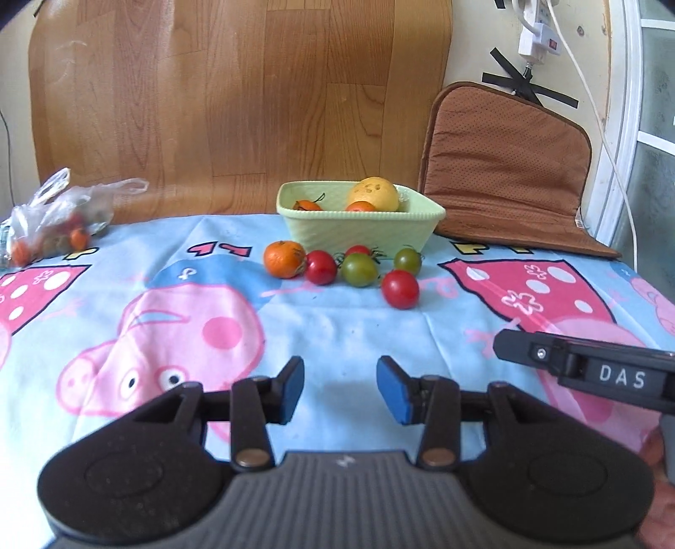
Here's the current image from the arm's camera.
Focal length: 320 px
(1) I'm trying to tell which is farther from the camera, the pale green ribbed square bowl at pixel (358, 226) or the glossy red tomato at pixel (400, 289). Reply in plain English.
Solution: Between the pale green ribbed square bowl at pixel (358, 226) and the glossy red tomato at pixel (400, 289), the object deeper in the scene is the pale green ribbed square bowl.
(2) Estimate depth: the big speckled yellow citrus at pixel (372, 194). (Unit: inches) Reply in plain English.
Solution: The big speckled yellow citrus at pixel (372, 194) appears at a camera distance of 15in.
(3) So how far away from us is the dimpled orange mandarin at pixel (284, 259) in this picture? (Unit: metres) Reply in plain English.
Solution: The distance between the lens and the dimpled orange mandarin at pixel (284, 259) is 0.26m.
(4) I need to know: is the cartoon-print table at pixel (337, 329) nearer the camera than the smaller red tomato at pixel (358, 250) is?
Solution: yes
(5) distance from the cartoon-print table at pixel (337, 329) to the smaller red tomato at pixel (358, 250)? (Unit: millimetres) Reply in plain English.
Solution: The cartoon-print table at pixel (337, 329) and the smaller red tomato at pixel (358, 250) are 95mm apart.
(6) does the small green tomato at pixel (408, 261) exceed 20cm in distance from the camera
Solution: yes
